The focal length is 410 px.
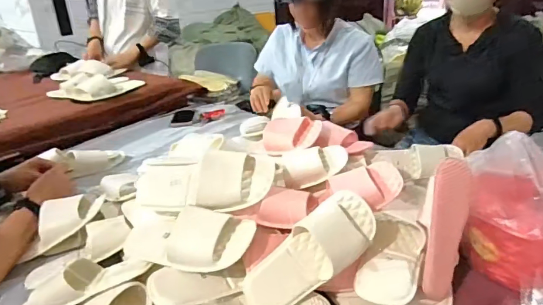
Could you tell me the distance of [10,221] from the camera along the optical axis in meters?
0.878

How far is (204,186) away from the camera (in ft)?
2.329

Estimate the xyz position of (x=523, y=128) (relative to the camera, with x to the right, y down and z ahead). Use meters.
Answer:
(0.798, -0.075, 1.250)

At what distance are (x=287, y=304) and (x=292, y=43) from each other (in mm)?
1142

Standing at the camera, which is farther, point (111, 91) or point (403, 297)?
point (111, 91)

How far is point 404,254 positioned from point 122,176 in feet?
2.201

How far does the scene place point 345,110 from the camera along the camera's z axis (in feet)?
4.935

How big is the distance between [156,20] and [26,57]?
74.3cm

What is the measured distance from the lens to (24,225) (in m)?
0.892

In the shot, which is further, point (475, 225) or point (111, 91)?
point (111, 91)

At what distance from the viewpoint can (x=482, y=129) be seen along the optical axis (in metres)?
1.227

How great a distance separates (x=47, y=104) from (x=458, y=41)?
1.422 meters

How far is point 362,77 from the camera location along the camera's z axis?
151.7cm

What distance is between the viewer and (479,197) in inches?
28.85

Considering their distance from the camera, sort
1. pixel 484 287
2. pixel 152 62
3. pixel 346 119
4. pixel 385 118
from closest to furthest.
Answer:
pixel 484 287 < pixel 385 118 < pixel 346 119 < pixel 152 62

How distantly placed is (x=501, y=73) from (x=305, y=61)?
68.1 centimetres

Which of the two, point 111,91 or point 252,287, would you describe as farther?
point 111,91

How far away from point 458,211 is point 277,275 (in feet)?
1.091

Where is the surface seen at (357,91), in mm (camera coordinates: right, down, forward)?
(321, -225, 1514)

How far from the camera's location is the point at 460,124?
1431 mm

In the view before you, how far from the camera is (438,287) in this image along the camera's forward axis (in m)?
0.662

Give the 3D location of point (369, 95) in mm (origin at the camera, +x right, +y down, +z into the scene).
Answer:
(370, -213, 1534)

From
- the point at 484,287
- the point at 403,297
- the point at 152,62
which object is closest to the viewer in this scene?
the point at 403,297
